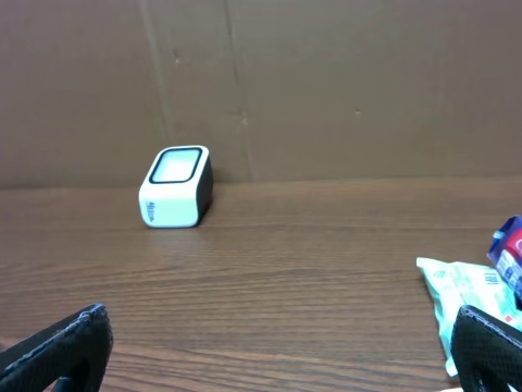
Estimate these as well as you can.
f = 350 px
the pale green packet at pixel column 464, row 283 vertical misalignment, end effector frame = 0.14 m down
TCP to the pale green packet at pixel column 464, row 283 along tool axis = 0.19 m
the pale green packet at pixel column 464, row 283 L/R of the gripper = right
